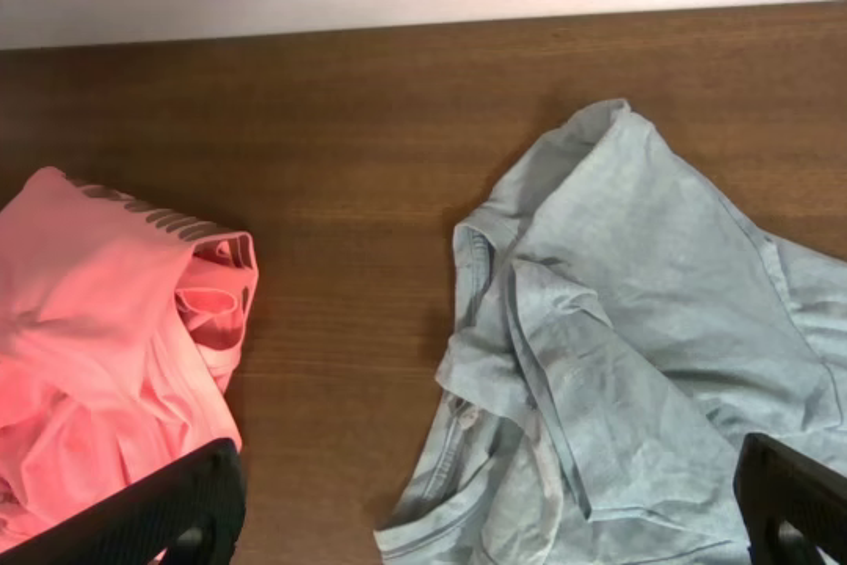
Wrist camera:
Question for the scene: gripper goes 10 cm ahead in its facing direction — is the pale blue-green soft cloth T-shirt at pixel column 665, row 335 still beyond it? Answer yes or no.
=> Yes
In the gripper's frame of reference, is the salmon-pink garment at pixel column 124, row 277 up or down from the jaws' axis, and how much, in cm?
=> Down 5.1 cm
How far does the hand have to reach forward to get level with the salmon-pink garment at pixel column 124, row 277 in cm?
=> 18.9 cm
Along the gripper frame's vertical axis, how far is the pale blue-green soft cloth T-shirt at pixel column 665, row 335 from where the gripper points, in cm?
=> Down 8.1 cm
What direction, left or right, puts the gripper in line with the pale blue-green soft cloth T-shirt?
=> Right
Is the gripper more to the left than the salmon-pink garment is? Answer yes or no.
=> No
